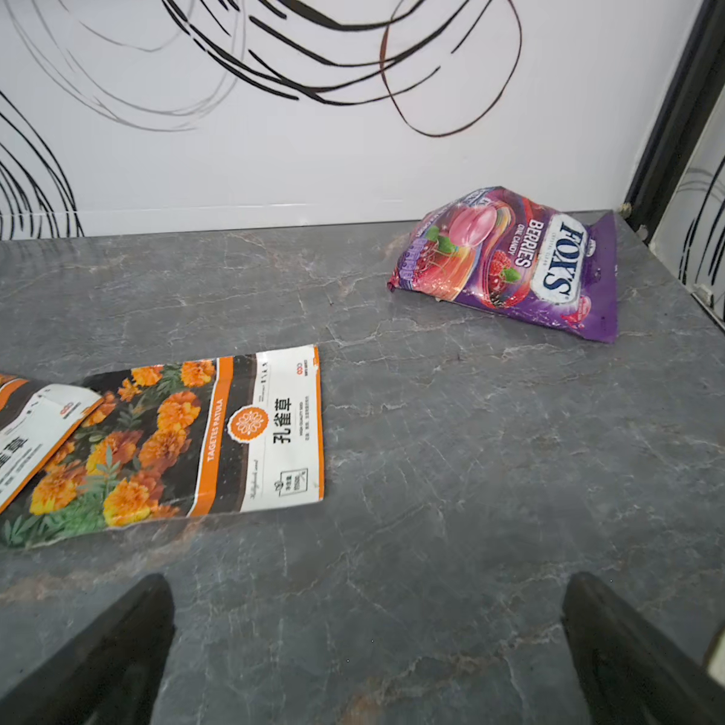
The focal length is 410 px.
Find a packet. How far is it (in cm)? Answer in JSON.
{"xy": [501, 255], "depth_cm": 31.3}
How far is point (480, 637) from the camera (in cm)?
17.2
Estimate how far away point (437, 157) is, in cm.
41.4
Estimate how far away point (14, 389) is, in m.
0.269
